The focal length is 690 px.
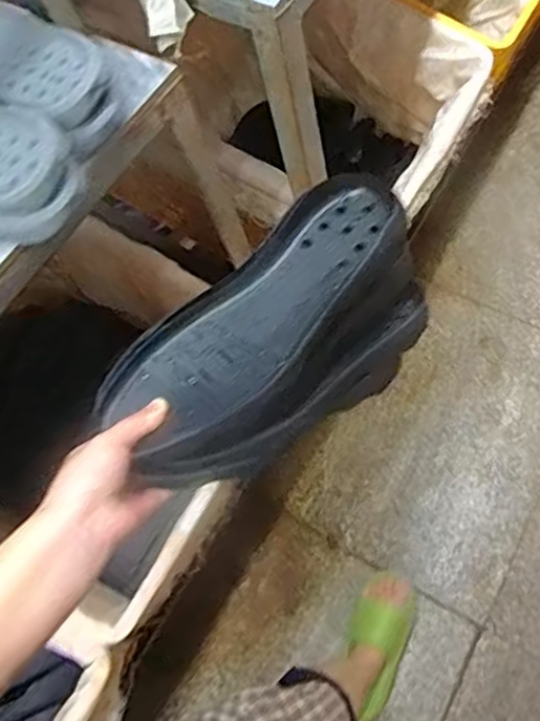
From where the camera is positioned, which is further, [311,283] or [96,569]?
[311,283]

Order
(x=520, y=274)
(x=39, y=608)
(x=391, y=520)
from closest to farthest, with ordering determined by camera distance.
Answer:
(x=39, y=608), (x=391, y=520), (x=520, y=274)

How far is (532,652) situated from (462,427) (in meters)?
0.42

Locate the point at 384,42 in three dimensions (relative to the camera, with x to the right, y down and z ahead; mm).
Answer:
(221, -612, 1264)

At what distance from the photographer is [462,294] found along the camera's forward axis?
60.09 inches

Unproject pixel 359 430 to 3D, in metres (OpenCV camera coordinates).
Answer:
(0.195, 0.146, 1.464)

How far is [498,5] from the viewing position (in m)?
1.39

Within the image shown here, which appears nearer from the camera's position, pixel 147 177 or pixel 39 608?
pixel 39 608

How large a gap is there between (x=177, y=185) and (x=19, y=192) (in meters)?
1.13

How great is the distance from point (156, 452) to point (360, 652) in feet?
2.67

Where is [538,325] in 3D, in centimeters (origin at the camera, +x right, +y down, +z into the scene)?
(59.5, -7.6, 145.5)

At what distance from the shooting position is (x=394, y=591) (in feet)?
4.04

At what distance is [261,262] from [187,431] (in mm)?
158

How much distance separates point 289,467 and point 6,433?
52.6 centimetres

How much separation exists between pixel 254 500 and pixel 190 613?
23.2cm

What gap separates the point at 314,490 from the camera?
143.0cm

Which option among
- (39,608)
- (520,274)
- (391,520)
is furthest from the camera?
(520,274)

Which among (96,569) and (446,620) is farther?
(446,620)

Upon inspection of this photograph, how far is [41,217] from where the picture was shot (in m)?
0.57

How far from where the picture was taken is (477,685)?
1217mm

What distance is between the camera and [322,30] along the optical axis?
1339mm

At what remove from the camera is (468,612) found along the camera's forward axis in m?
1.27

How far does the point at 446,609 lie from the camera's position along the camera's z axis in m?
1.28
